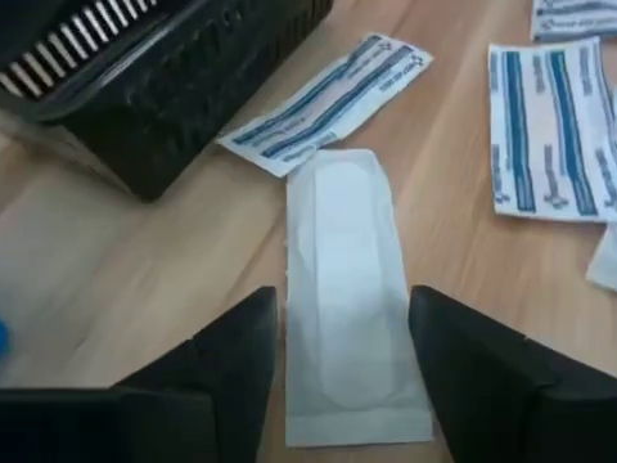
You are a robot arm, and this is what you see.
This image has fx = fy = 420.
**Question:** Who's farther from the camera here, the black tray at 172,77 or the white-and-blue strip at 332,95? Tell me briefly.
**Answer:** The white-and-blue strip, by depth.

**Question:** How far does the camera sit from the wider blue-striped packet at 557,129? Tell me briefly.
**Answer:** Roughly 14.3 cm from the viewpoint.

**Question:** I'd like the distance from the camera to the plain white strip packet at 343,296. Tell me briefly.
**Answer:** About 11.9 cm from the camera.

**Question:** What is the direct line distance between the wider blue-striped packet at 557,129 and the plain white strip packet at 343,296? Tell me briefly.
**Answer:** About 9.6 cm apart.

**Question:** Which is farther from the spot the photo was taken from, pixel 437,98 or pixel 25,335? Answer in a sentence.
**Answer:** My answer is pixel 437,98.

**Question:** Tell me the distance from the viewpoint to pixel 440,52. Answer in a sentence.
**Answer:** It's 17.6 cm away.

**Question:** Checking: how far is pixel 391,187 from my camera right now? Tell me briefly.
**Answer:** Estimated at 13.9 cm.

**Question:** Could you check which is nearer to the camera, pixel 381,166 or pixel 595,282? Answer in a sentence.
**Answer:** Pixel 595,282 is closest.

